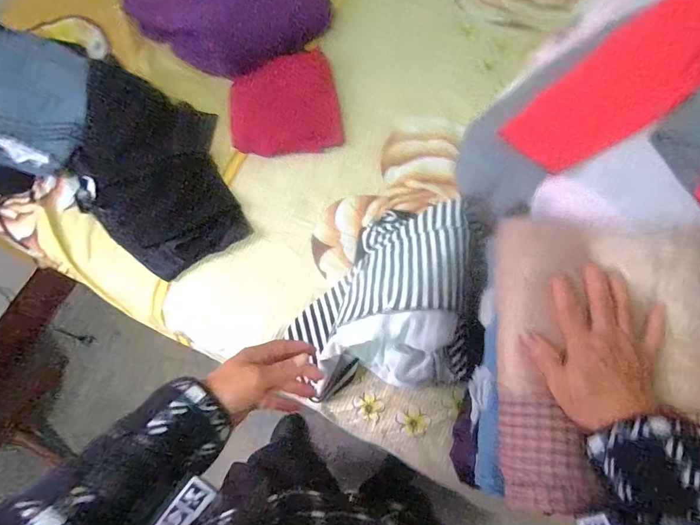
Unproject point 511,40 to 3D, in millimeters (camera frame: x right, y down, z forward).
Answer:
(310, -423, 743)

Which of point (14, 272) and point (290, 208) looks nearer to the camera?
point (290, 208)

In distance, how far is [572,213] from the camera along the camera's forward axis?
0.447 m

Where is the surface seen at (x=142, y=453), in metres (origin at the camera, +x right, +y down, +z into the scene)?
(-0.155, 0.144, 0.304)

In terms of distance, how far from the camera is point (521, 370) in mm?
352

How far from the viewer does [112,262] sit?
0.704 metres

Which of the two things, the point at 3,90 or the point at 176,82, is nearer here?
the point at 3,90

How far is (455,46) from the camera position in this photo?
766 millimetres

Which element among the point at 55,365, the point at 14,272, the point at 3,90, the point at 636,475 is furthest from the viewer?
the point at 55,365

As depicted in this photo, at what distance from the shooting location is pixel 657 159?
1.338ft

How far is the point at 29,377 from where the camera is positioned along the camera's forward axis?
1195 mm

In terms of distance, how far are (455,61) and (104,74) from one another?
1.993 feet

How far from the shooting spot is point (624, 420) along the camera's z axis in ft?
0.937

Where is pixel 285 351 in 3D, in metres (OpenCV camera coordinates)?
(-0.067, 0.094, 0.419)

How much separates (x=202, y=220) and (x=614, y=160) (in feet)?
1.907

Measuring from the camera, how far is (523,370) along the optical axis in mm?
350

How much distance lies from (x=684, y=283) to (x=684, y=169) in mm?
132

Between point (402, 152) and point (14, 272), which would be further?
point (14, 272)

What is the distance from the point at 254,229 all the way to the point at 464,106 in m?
0.436

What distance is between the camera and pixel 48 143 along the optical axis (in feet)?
2.210

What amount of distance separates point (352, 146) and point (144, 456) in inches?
21.74

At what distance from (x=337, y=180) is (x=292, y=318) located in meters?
0.247

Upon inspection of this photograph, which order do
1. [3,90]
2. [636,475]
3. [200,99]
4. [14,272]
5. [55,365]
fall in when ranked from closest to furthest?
[636,475]
[3,90]
[200,99]
[14,272]
[55,365]
